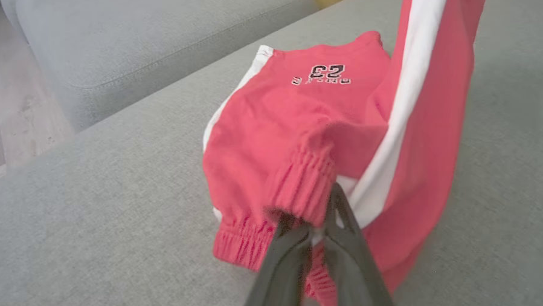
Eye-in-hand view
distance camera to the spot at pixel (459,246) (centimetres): 16.7
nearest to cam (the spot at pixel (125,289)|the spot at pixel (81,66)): spot at pixel (125,289)
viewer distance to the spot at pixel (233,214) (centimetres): 18.3
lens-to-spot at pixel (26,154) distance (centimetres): 102.1
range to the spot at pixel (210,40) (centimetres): 58.3
